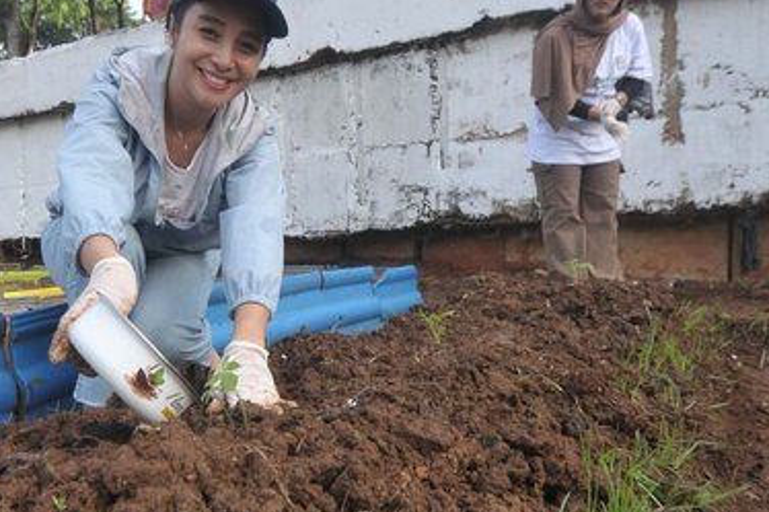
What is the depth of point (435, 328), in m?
2.528
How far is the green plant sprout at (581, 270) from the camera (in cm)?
308.2
